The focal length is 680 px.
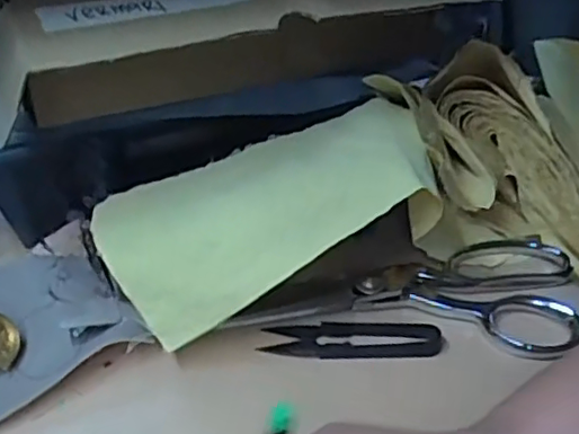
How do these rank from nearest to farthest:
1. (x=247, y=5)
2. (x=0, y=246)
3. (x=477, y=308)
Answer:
(x=247, y=5) → (x=477, y=308) → (x=0, y=246)

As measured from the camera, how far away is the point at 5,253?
0.458 meters

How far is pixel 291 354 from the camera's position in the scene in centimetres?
37.1

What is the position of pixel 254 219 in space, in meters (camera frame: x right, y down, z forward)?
(-0.019, 0.001, 0.352)

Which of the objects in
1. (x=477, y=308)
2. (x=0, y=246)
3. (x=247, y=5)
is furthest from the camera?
(x=0, y=246)

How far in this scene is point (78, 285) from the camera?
1.366ft

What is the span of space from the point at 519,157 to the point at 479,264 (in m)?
0.079

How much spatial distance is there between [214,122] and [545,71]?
0.307 meters

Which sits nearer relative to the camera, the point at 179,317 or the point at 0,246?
the point at 179,317

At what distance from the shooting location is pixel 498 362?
14.29 inches

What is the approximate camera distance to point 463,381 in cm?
36.1

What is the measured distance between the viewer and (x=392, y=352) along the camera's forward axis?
0.368 m

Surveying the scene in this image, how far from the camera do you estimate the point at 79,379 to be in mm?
361

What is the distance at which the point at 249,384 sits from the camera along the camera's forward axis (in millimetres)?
361

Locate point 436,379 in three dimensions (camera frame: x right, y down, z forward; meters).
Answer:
(0.078, 0.086, 0.363)

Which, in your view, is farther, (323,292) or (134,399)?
(323,292)

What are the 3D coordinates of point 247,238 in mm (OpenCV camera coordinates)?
(-22, 11, 348)

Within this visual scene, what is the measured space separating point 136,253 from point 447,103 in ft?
0.737

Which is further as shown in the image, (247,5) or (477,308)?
(477,308)

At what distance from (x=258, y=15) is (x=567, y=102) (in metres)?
0.327

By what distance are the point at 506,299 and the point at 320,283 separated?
0.345ft

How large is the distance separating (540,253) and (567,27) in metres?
2.227

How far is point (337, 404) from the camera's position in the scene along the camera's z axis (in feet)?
1.176
